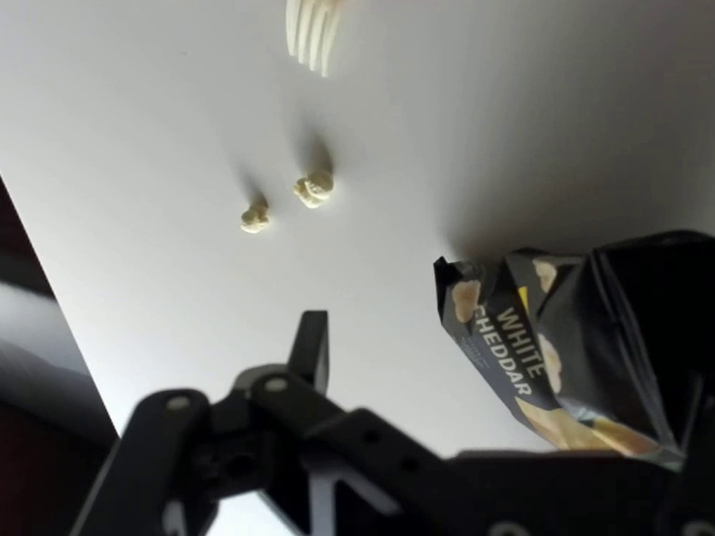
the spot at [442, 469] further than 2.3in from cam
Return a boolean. true
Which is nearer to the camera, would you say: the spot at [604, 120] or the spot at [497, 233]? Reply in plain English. Between the spot at [604, 120] and the spot at [497, 233], the one that comes first in depth is the spot at [604, 120].
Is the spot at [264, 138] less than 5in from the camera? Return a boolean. false
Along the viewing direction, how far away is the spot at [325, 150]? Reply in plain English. The distance between the lens and the spot at [325, 150] is 10.9in.
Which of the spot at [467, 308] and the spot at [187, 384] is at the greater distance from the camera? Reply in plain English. Checking the spot at [467, 308] against the spot at [187, 384], the farther from the camera turns out to be the spot at [187, 384].
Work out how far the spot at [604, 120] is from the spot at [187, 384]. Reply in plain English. A string stretched from the spot at [604, 120] to the spot at [187, 384] would measure 15.0in.
